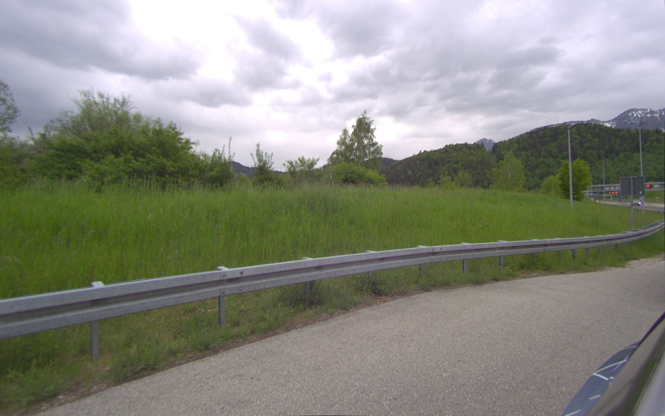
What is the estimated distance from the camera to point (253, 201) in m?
9.23

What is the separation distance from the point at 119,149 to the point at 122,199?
5663mm

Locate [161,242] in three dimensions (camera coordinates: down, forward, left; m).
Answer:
(0.70, 6.53, 3.16)

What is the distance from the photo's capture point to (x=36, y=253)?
208 inches

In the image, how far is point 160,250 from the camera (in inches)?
247

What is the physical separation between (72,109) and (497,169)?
62470 millimetres

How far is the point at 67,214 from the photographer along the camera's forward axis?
6379 millimetres

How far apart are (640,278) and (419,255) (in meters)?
5.11

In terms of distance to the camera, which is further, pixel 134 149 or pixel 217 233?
pixel 134 149

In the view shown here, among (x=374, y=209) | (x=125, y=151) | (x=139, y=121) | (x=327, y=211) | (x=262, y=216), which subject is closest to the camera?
(x=262, y=216)

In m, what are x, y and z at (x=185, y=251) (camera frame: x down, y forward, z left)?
(0.83, 6.29, 2.62)

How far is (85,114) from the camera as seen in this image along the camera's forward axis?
12.0 m

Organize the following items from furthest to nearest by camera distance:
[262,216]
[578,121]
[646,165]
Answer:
[646,165]
[578,121]
[262,216]

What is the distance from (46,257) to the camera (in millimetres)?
4940

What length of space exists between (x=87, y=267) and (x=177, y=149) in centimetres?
822

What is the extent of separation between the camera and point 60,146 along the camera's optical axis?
36.2 feet

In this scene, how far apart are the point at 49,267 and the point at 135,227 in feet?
6.60

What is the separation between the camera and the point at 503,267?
25.7 feet

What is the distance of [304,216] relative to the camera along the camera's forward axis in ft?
29.4

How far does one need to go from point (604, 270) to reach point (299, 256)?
751 cm

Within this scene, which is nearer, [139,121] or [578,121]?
[139,121]

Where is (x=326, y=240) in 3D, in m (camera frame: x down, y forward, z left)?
(0.86, 8.49, 0.03)

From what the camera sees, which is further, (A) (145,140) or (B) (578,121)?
(B) (578,121)
